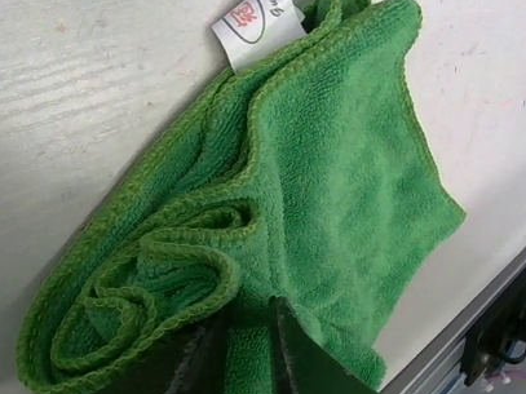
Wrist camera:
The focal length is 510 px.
The white label — how long is it?
A. 45 millimeters B. 24 millimeters
B
How wide do my fingers need to spread to hold the white label, in mm?
16 millimeters.
What depth does the camera see the green towel at?
A. 163 millimeters B. 74 millimeters
A
